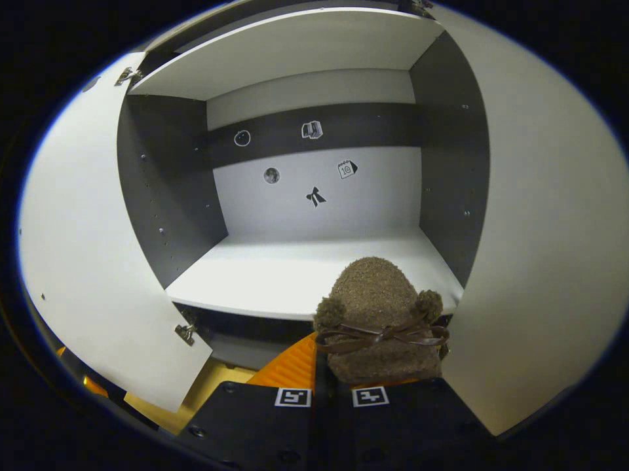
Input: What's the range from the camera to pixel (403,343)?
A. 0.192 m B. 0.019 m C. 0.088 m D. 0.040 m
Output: C. 0.088 m
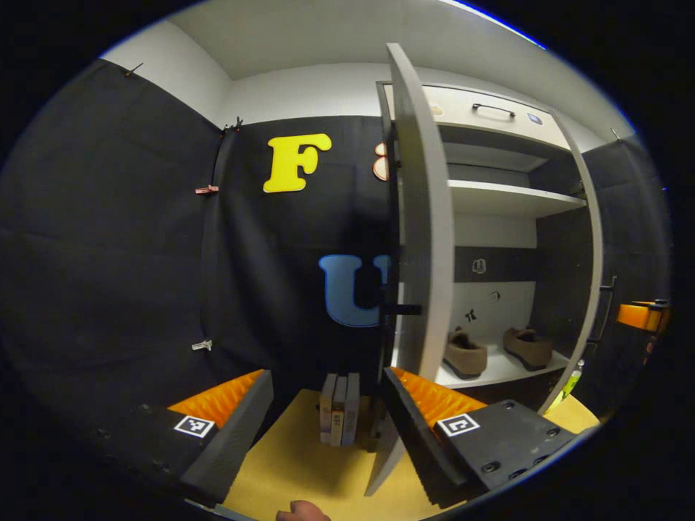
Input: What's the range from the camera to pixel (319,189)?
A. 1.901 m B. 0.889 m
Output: B. 0.889 m
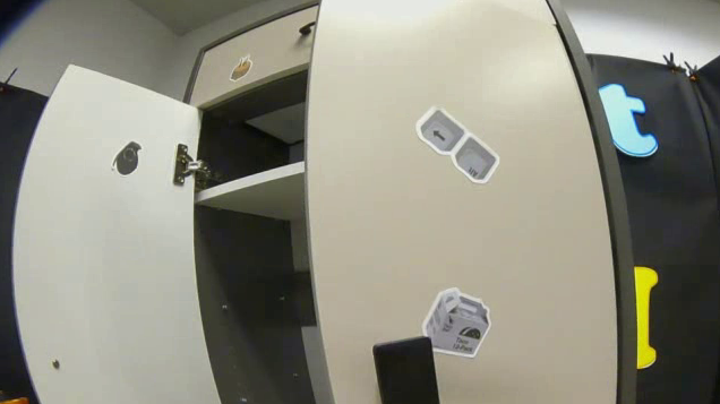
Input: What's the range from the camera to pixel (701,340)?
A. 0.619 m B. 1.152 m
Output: A. 0.619 m
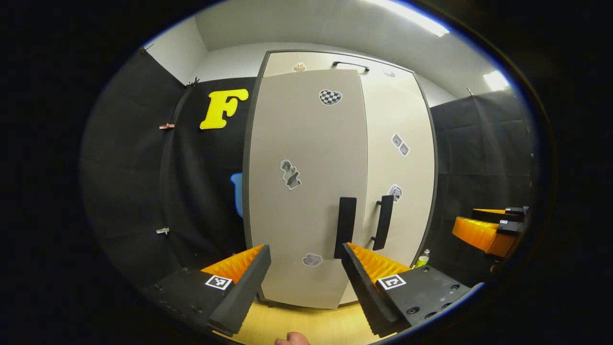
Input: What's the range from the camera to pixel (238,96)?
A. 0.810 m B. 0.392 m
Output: A. 0.810 m
